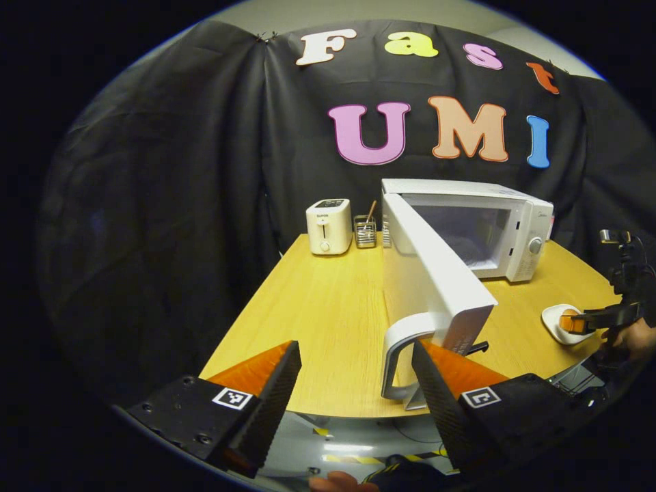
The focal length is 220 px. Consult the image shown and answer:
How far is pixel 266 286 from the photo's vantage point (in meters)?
0.54

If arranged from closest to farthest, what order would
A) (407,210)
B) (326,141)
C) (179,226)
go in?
(407,210) < (179,226) < (326,141)

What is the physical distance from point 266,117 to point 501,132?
3.156 ft

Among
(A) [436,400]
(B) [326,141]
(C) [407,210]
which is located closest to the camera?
(A) [436,400]

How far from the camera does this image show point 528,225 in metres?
0.33

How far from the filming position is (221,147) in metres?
0.60

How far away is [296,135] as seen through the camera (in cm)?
76.6

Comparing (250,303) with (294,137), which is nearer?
(250,303)

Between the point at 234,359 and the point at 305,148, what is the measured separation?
2.680ft

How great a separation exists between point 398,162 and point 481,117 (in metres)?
0.42

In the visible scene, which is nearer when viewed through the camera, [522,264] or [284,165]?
[522,264]

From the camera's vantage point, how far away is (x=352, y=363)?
298 millimetres

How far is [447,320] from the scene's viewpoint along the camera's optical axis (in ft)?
0.34

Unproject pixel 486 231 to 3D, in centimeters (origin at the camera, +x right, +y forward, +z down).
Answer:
(42.8, 48.2, -4.9)

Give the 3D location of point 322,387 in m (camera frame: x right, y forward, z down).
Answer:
(-0.016, 0.257, 0.234)

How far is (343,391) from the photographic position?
0.25m

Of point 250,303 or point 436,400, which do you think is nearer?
point 436,400

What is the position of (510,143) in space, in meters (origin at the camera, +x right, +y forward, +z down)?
(0.716, 0.553, -0.487)

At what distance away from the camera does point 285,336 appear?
1.208 feet

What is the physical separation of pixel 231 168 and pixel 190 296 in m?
0.50

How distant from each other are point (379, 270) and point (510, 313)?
0.36 metres

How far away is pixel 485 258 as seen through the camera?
48.6 centimetres

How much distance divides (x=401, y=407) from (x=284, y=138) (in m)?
0.97
